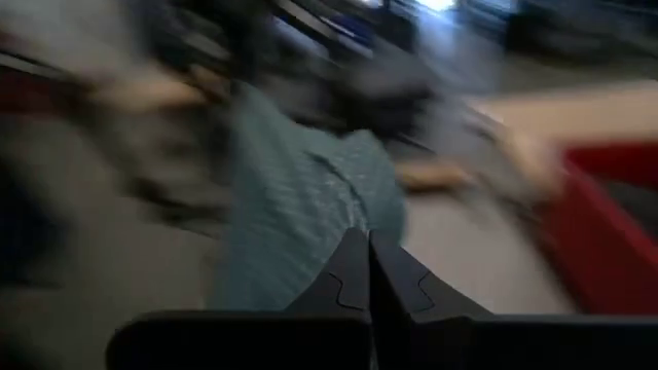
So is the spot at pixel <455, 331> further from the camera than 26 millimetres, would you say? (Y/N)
Y
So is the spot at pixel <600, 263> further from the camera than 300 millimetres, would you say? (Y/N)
Y
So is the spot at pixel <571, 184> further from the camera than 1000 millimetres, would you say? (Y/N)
N
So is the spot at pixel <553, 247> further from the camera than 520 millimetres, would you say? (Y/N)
Y
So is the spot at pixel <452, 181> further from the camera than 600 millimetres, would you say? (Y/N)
Y
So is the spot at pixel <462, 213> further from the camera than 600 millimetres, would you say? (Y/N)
Y
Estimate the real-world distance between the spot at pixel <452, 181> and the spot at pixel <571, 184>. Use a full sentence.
The real-world distance between the spot at pixel <452, 181> and the spot at pixel <571, 184> is approximately 420 millimetres.
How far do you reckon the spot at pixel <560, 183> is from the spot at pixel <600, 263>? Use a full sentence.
A string stretched from the spot at pixel <560, 183> to the spot at pixel <600, 263> would measure 159 millimetres.
